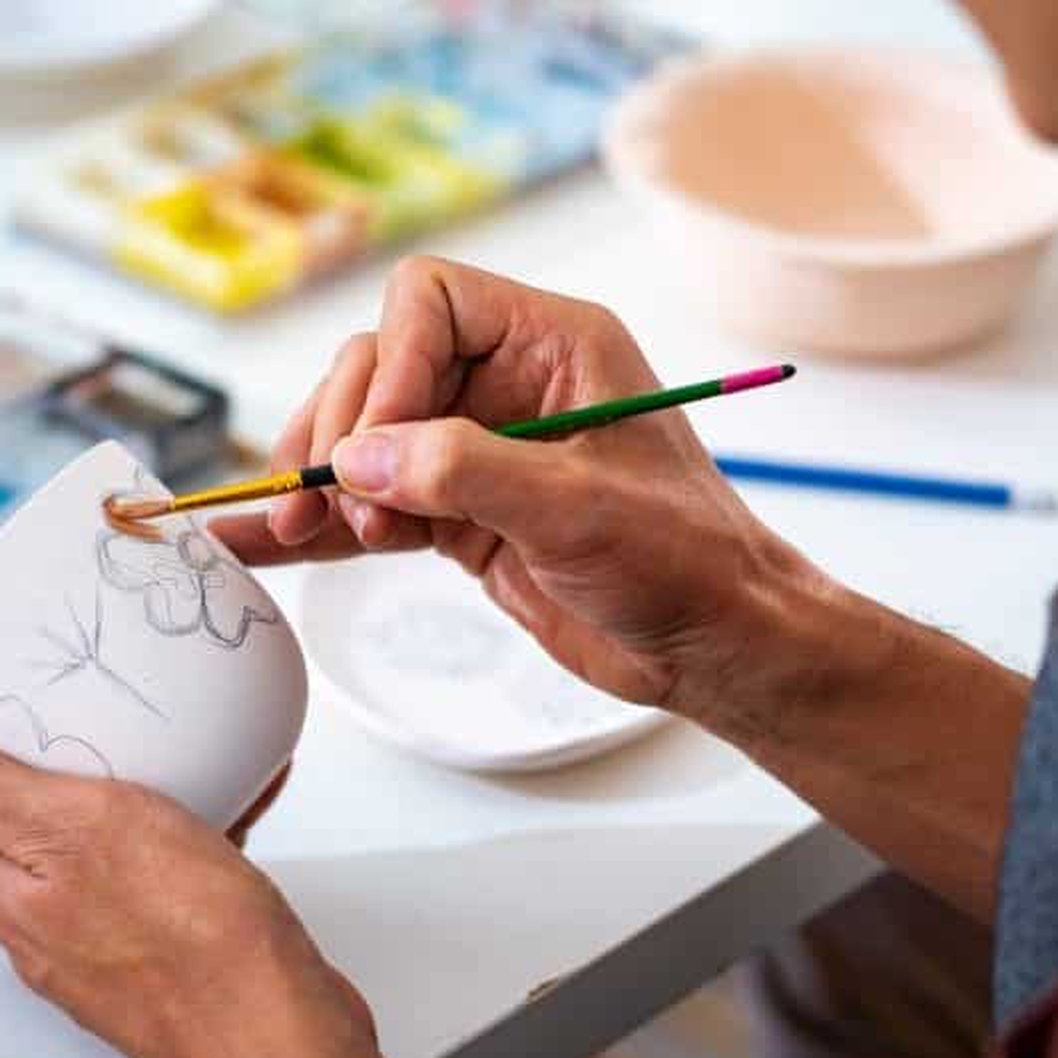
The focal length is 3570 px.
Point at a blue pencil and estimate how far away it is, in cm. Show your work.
Location: (889, 483)
Edges: (714, 459), (1057, 503)
Apparent span = √((1057 - 714)² + (503 - 459)²) = 346 px
True span ≈ 9.9 cm
Depth = focal length · true span / apparent span = 3570 · 9.9 / 346 = 102.1 cm
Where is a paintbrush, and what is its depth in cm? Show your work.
Location: (529, 429)
Edges: (110, 519), (792, 369)
Apparent span = √((792 - 110)² + (519 - 369)²) = 698 px
True span ≈ 16.7 cm
Depth = focal length · true span / apparent span = 3570 · 16.7 / 698 = 85.4 cm
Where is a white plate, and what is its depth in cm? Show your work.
Location: (451, 670)
Edges: (303, 594), (614, 746)
Apparent span = √((614 - 303)² + (746 - 594)²) = 346 px
True span ≈ 9.2 cm
Depth = focal length · true span / apparent span = 3570 · 9.2 / 346 = 94.9 cm
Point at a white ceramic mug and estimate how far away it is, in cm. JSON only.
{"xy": [108, 650], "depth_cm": 82.2}
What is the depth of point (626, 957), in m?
0.871
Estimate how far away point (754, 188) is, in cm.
113.7
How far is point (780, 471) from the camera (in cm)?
102.3
